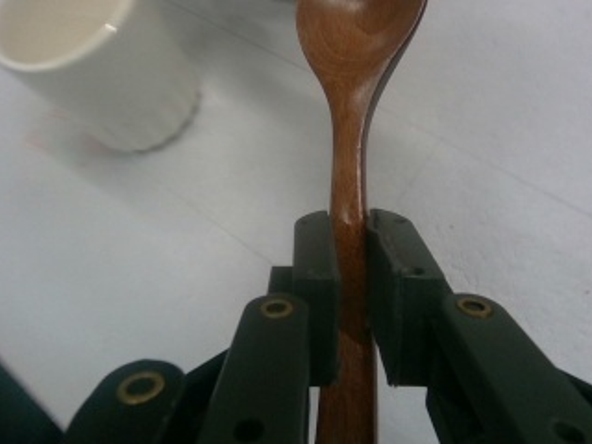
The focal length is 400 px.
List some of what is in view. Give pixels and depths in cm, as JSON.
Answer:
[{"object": "spoon", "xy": [350, 102], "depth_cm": 11.0}]

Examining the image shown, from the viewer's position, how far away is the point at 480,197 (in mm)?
173

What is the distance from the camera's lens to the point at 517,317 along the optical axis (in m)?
0.156

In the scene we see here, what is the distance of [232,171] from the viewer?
0.200 metres

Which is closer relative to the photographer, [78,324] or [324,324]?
[324,324]

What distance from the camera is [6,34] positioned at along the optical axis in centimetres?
16.6

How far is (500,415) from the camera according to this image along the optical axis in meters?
0.048

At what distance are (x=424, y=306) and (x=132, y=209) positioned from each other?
6.69 inches

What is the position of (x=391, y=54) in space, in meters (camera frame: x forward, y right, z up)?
(0.109, 0.026, 0.046)

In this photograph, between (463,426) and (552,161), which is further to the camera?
(552,161)

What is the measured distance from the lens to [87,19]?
195 millimetres

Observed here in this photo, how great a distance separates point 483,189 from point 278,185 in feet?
0.306

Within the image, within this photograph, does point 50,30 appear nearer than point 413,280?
No

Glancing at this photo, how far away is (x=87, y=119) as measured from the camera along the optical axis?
0.181 meters

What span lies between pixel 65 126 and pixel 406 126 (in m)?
0.186

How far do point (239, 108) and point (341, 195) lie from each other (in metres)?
0.128

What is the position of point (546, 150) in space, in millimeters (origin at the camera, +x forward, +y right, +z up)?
(174, 112, 32)

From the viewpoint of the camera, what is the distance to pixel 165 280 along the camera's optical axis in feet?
0.620
